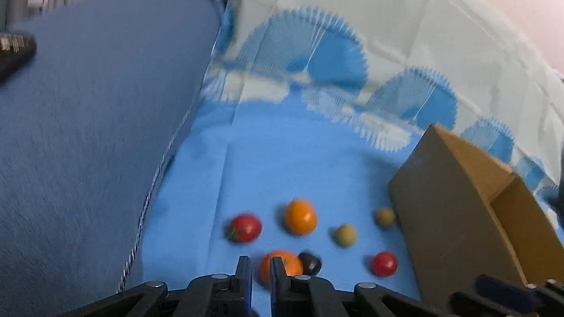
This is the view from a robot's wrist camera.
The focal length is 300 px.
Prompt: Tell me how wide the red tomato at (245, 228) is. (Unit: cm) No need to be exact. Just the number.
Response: 3

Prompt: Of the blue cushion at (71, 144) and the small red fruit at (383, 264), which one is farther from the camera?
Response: small red fruit

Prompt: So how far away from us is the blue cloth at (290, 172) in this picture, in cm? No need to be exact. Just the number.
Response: 41

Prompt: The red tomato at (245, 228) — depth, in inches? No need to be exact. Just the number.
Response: 11

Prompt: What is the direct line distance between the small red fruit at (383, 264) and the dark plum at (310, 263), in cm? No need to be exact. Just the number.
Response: 10

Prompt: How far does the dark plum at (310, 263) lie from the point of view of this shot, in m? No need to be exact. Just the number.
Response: 0.29

